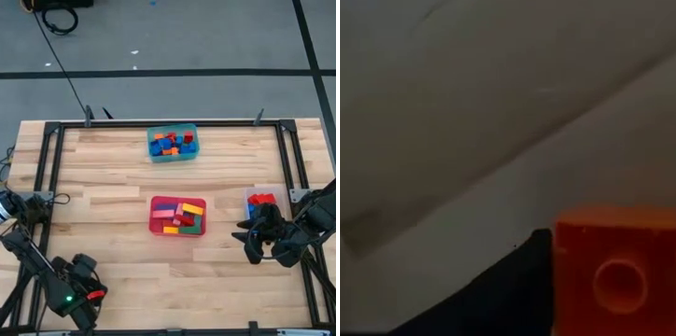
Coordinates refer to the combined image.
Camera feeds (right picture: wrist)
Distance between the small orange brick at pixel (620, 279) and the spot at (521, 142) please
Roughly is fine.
Roughly 48 millimeters
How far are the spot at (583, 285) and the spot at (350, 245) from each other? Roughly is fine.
Roughly 86 millimeters
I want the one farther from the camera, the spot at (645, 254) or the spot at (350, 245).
The spot at (350, 245)
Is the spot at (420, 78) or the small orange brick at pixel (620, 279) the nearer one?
The small orange brick at pixel (620, 279)
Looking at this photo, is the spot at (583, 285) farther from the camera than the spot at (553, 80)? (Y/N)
N
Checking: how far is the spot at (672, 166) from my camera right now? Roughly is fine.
Roughly 95 millimeters
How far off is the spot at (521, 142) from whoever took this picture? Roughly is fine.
Roughly 112 millimeters
